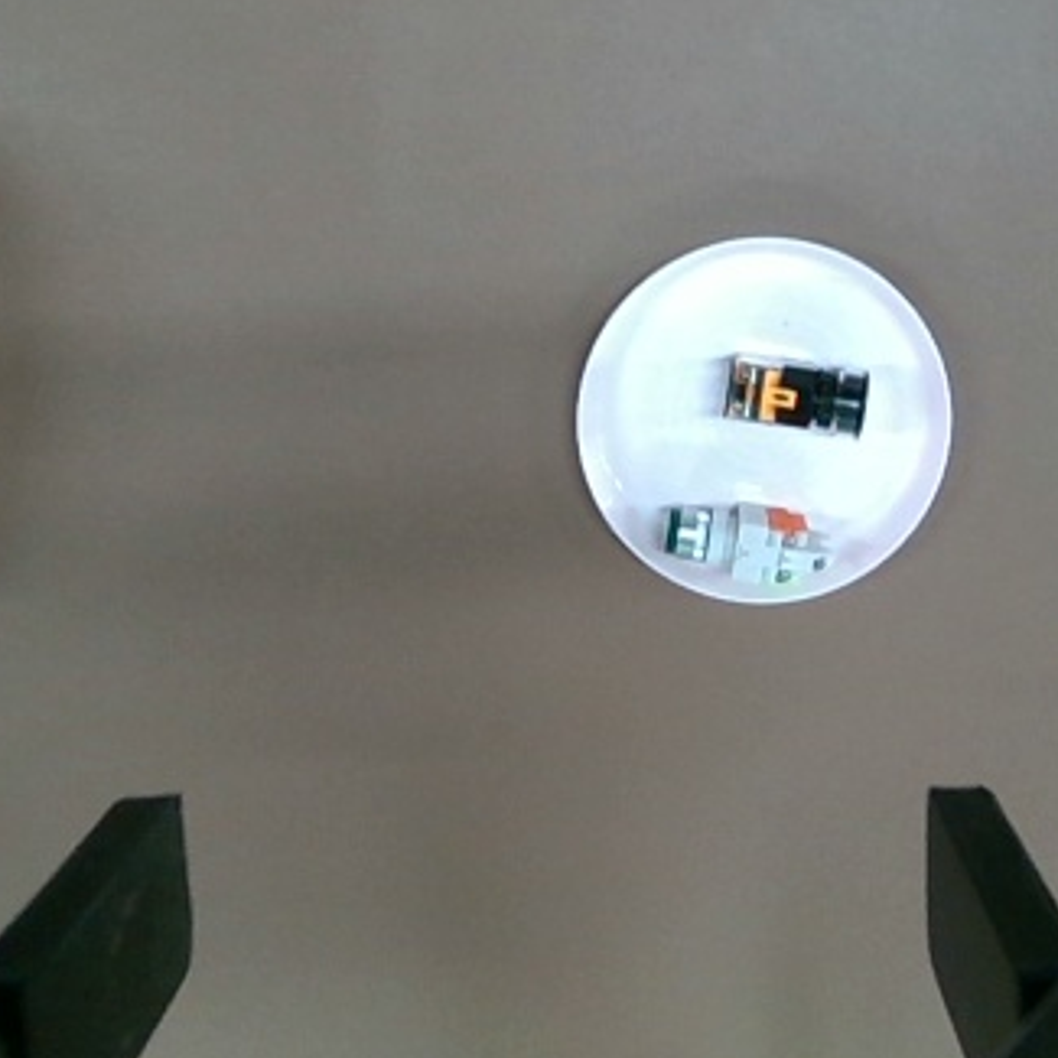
What does the plate near x=779, y=301 measure across? Roughly is fine. Reply in plain English.
Approximately 185 millimeters.
How far does the plate near x=779, y=301 lie from the point of view of this shot? Roughly is fine. Reply in plain English.
Looks like 629 millimeters.
